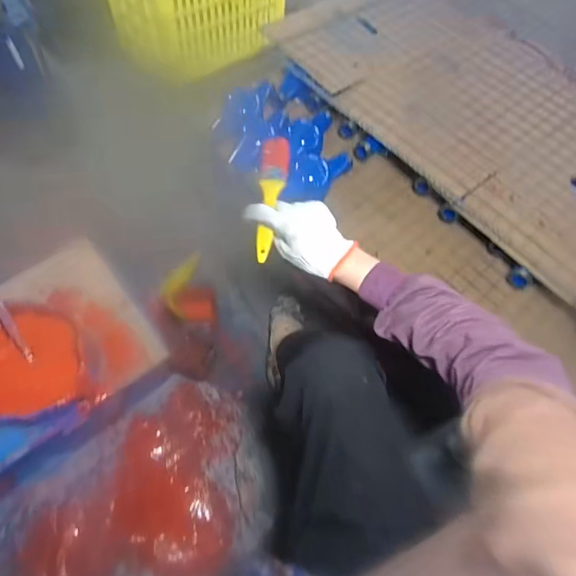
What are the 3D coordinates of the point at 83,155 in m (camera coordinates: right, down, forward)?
(-0.607, -0.393, 1.238)

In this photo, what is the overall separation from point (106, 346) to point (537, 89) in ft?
3.446

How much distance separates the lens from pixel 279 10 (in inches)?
52.41

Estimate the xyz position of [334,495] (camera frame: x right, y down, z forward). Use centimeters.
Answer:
(4.9, 21.8, 43.7)

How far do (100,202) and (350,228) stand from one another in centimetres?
76.5

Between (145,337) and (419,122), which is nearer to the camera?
(145,337)

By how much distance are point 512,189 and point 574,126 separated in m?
0.237

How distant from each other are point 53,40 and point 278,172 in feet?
4.022

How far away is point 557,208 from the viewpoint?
2.536 feet

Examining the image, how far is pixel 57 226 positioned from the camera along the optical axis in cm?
113.8

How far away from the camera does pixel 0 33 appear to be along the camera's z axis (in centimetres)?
103.7

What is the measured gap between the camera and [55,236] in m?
1.135

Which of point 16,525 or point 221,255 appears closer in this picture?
point 16,525

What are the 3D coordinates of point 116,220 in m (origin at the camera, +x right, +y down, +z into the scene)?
(-0.507, -0.201, 1.235)

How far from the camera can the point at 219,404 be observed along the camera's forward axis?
0.841m

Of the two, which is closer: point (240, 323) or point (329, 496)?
point (329, 496)

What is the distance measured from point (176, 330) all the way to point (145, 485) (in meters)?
0.292

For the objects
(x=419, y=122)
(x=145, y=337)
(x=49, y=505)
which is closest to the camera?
(x=145, y=337)

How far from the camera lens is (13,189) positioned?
3.552 feet

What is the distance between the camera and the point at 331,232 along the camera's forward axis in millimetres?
542

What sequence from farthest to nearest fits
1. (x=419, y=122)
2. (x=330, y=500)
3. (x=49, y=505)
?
(x=419, y=122)
(x=49, y=505)
(x=330, y=500)

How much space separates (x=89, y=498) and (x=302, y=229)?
636 mm

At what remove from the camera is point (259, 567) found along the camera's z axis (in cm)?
52.5
